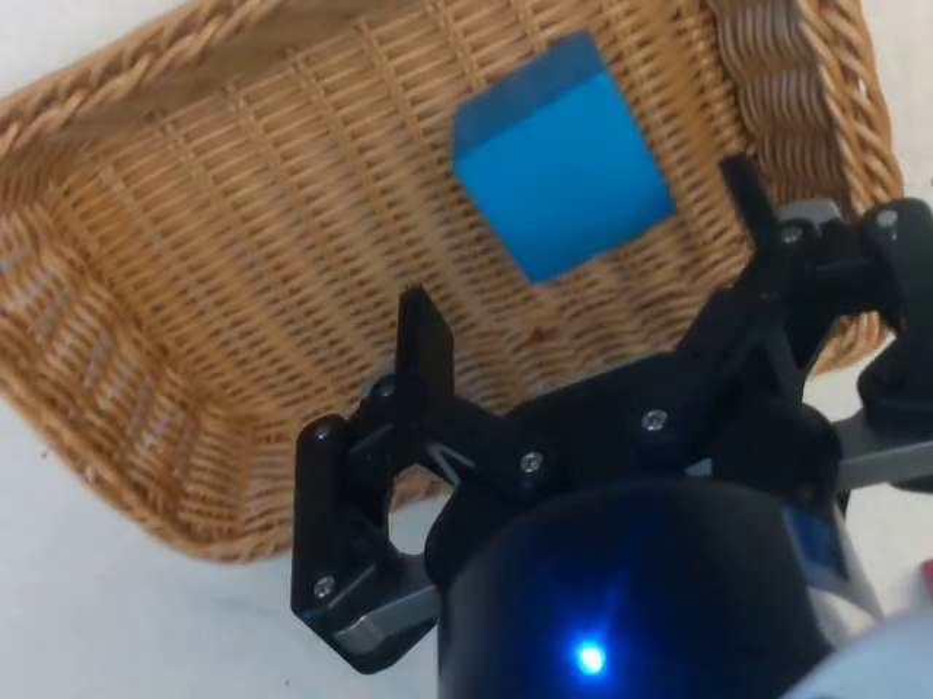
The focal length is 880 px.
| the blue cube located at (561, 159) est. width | 5 centimetres |
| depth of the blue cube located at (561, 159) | 25 centimetres |
